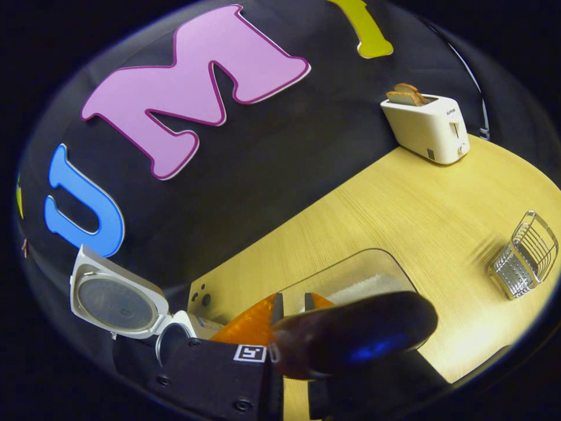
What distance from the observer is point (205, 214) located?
0.418 meters

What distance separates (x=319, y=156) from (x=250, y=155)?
0.543ft

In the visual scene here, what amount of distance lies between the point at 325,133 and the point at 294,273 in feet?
1.209

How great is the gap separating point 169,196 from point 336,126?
399 millimetres

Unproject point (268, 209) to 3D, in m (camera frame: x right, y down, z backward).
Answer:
(-0.031, -0.003, -0.487)

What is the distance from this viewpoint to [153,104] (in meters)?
0.203

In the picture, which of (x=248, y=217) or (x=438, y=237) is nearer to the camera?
(x=438, y=237)

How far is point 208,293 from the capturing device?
55.9 cm

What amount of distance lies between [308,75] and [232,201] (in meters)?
0.350

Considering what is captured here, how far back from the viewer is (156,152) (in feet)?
0.868

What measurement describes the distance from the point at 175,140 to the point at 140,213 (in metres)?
0.206

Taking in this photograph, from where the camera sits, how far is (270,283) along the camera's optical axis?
17.08 inches

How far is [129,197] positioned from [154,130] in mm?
172

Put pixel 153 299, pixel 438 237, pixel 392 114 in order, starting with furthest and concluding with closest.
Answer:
pixel 392 114 → pixel 153 299 → pixel 438 237

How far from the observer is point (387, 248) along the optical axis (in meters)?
0.306

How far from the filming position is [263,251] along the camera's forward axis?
0.537m

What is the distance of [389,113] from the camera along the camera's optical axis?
14.53 inches

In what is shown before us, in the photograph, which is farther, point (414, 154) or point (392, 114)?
point (414, 154)

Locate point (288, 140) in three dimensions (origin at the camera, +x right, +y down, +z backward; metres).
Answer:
(0.015, -0.163, -0.363)

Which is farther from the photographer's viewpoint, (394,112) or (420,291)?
(394,112)

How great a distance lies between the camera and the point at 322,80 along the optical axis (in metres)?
0.284

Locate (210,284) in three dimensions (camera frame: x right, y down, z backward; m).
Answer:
(-0.251, 0.295, -0.589)

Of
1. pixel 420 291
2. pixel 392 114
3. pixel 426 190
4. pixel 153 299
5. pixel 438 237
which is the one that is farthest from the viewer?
pixel 392 114
